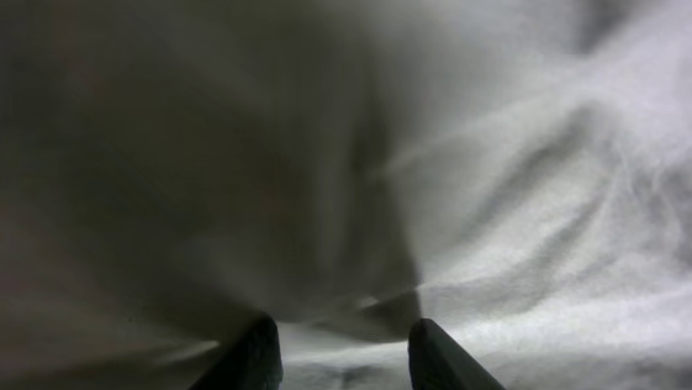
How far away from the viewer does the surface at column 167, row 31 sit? Somewhere near 7.3 cm.
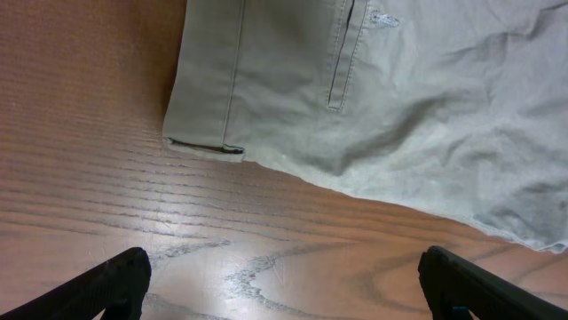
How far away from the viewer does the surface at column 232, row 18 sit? Somewhere near 19.6 cm.
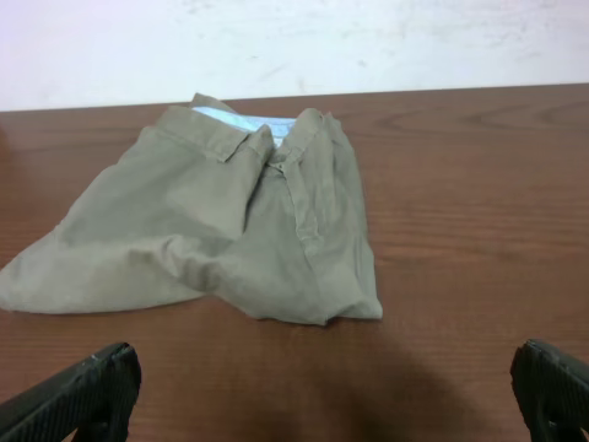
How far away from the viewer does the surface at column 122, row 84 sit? Somewhere near 61.1 cm.
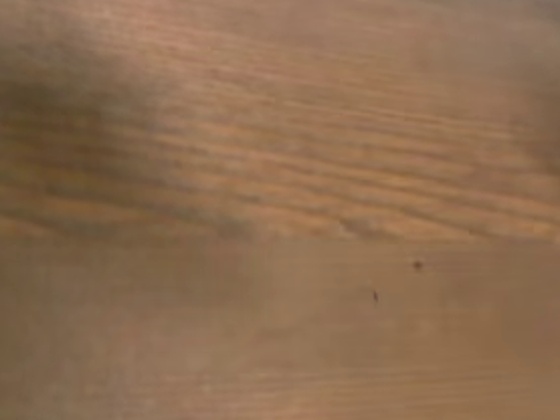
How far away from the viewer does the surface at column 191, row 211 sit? Somewhere near 36.3 cm.
